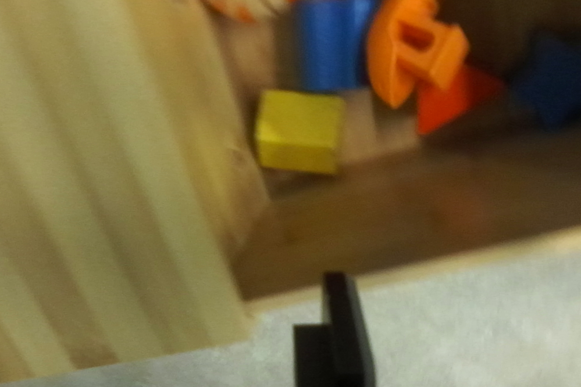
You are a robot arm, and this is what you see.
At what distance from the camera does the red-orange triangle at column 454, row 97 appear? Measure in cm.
29.7 cm
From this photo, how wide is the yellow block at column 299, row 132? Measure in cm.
4.2 cm
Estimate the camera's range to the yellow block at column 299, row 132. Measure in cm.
30.3 cm
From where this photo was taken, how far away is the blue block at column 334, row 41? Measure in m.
0.280 m
